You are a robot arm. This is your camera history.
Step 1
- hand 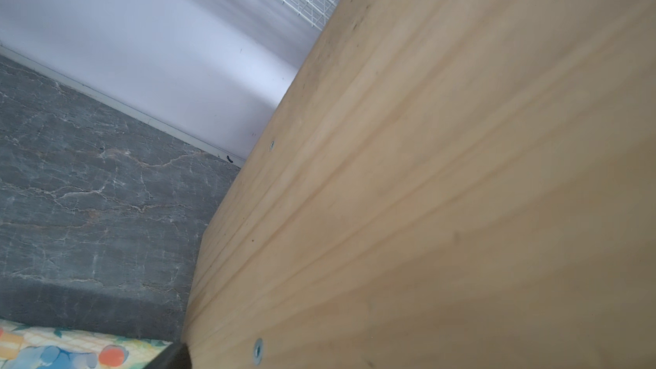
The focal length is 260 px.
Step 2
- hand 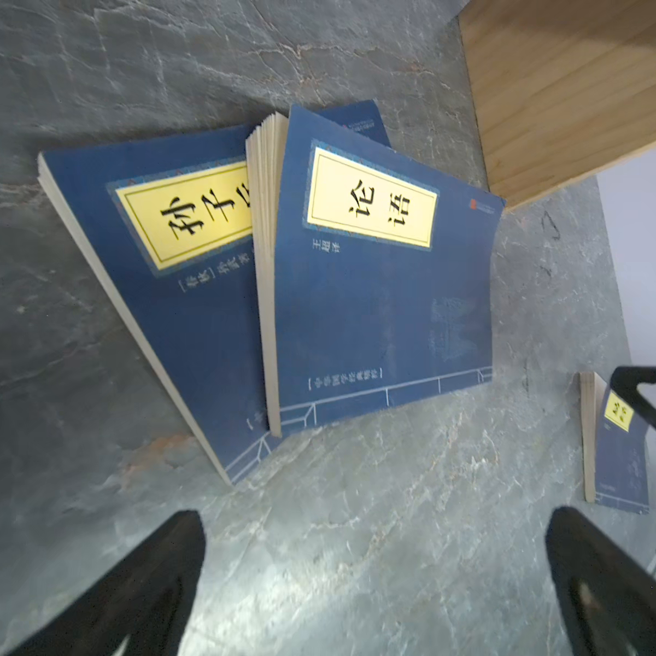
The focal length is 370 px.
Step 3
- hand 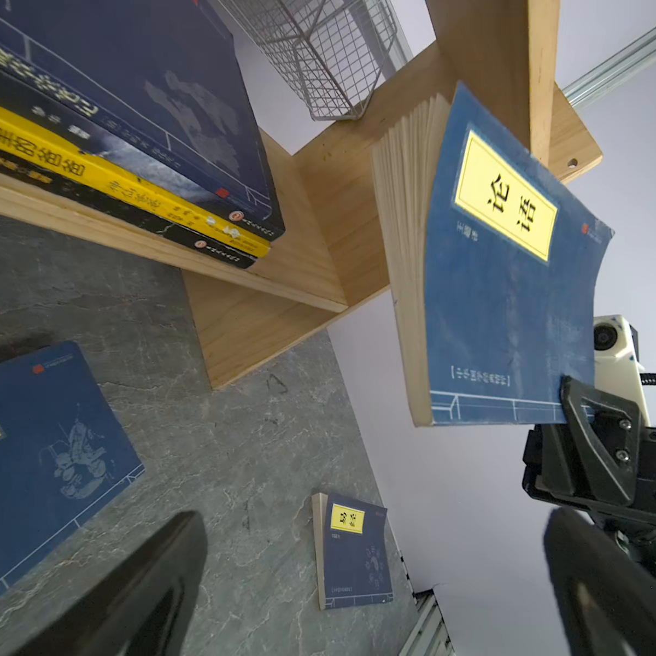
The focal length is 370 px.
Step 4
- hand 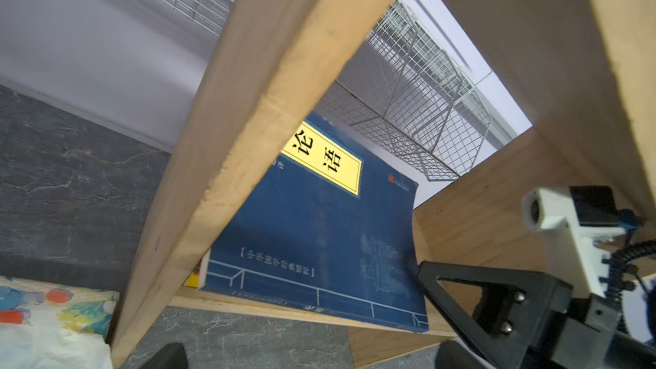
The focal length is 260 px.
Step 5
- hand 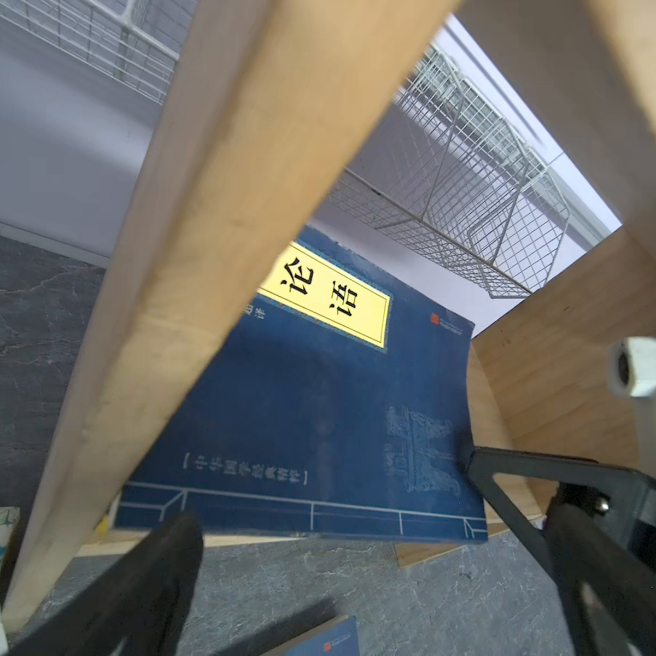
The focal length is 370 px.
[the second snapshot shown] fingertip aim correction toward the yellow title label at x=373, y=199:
0.5 cm right / 5.6 cm up
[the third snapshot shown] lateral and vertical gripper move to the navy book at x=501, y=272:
7.0 cm right / 2.5 cm up
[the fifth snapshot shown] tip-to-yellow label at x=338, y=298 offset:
1.3 cm left / 1.0 cm up / 12.2 cm forward
